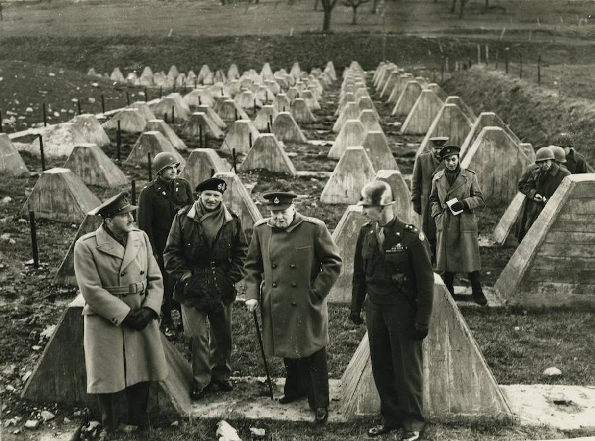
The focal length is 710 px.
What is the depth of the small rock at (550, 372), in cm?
629.7
